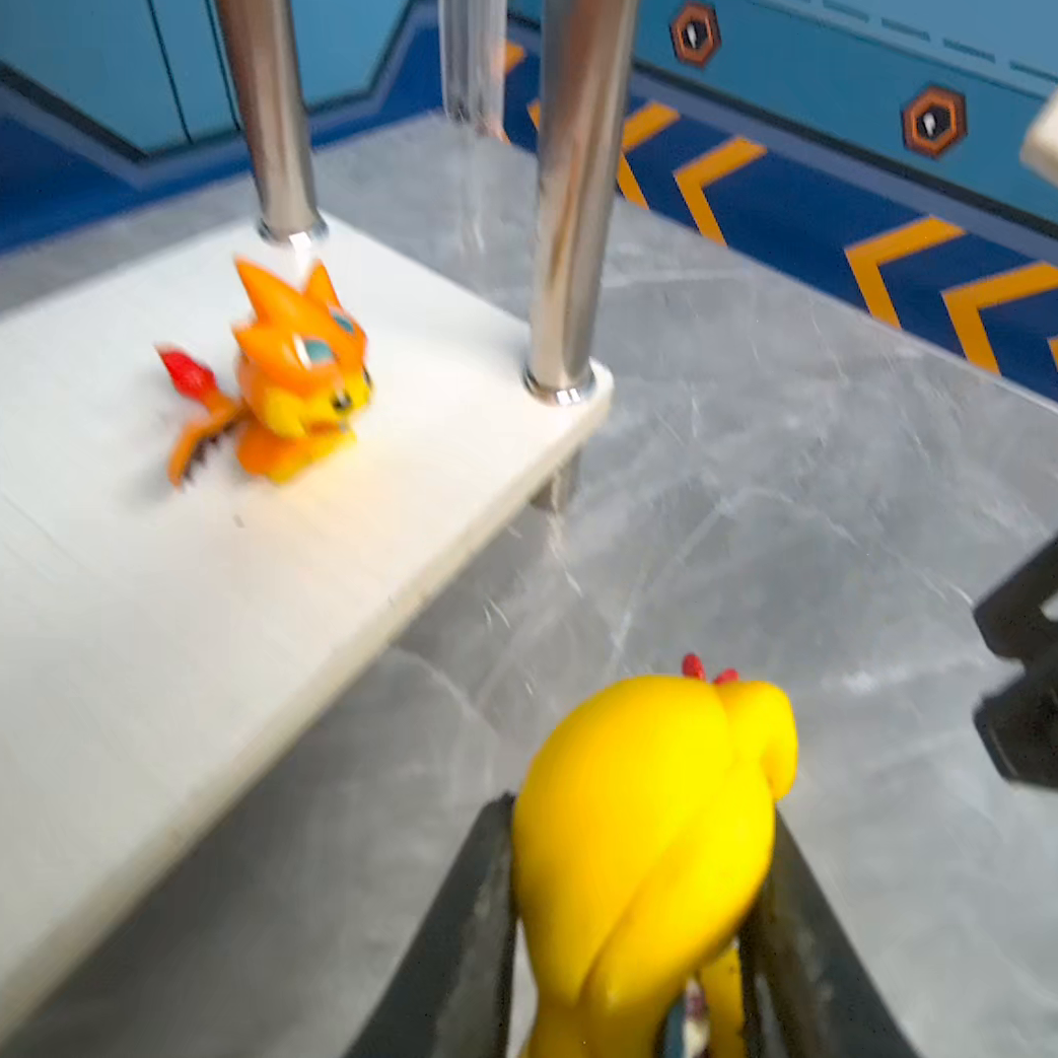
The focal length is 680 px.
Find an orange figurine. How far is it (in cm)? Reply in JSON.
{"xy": [304, 345], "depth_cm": 19.3}
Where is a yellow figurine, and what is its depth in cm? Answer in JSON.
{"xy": [663, 772], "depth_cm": 7.6}
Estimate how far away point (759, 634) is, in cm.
29.9
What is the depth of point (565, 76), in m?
0.206
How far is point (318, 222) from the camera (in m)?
0.331
